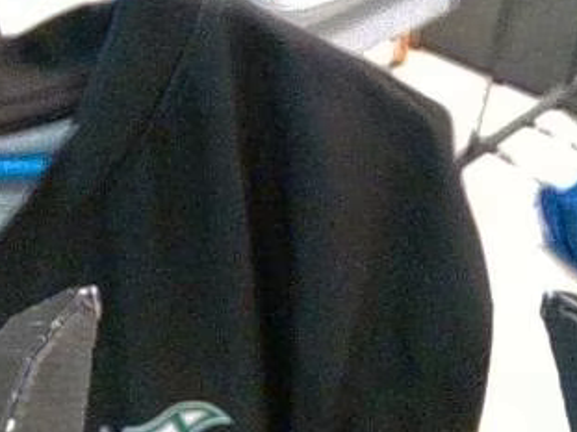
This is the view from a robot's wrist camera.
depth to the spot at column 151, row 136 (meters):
0.212
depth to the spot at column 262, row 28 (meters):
0.205
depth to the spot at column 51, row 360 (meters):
0.089
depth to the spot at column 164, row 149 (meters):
0.214
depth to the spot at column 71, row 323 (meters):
0.098
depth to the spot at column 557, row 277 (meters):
1.092
